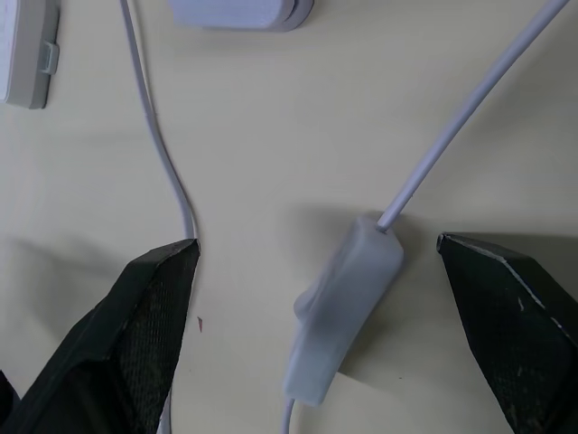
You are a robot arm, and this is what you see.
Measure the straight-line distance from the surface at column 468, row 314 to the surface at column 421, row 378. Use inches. Just about 1.3 in.
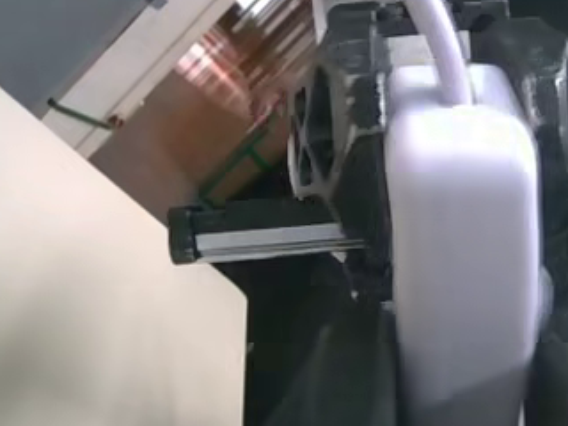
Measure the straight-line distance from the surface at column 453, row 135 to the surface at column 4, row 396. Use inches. Just about 11.0 in.
